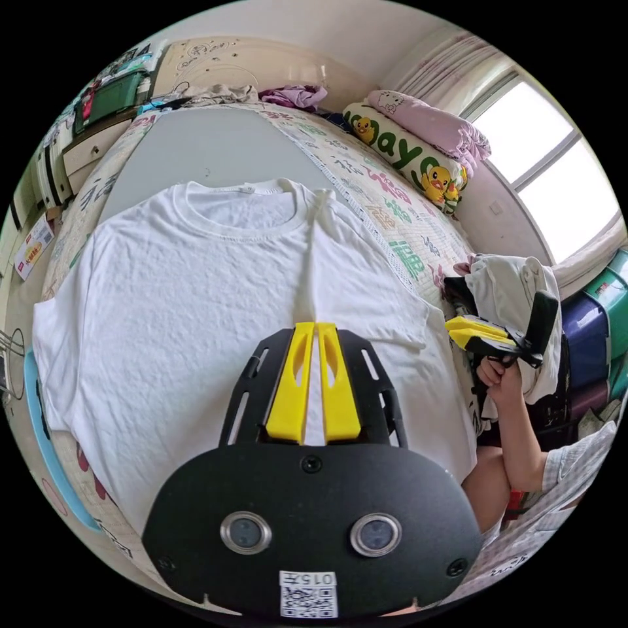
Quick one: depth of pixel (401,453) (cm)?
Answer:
4.7
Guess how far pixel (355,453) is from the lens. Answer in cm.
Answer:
4.8
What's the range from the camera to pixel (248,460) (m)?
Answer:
0.046
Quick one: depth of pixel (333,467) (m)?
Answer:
0.045
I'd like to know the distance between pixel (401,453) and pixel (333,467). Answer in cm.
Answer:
2.3
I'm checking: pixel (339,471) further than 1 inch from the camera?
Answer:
yes
